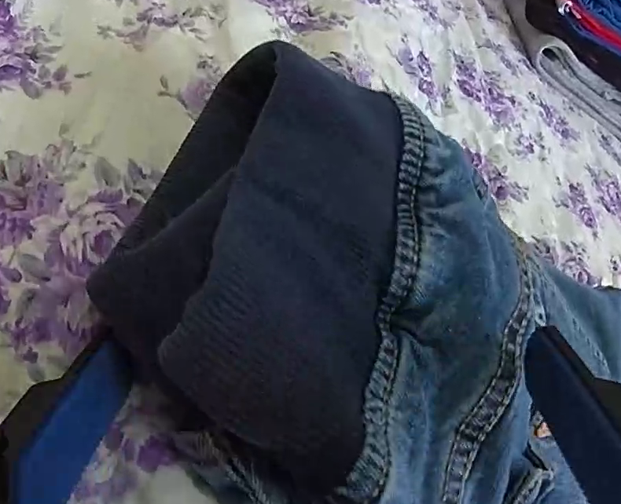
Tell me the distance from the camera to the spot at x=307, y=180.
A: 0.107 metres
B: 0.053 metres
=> A
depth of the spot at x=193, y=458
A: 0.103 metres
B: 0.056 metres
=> A
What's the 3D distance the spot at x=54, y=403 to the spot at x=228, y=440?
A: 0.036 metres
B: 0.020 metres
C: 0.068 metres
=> A
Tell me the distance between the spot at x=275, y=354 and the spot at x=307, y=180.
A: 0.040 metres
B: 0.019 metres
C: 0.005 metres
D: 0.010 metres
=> A
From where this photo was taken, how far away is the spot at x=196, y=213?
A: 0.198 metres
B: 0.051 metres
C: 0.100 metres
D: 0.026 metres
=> C
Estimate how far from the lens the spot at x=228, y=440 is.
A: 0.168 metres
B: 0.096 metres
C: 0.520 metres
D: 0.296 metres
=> B
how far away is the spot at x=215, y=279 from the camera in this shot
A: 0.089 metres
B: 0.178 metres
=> A
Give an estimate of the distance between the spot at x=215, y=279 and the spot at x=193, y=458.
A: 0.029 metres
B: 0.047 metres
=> B
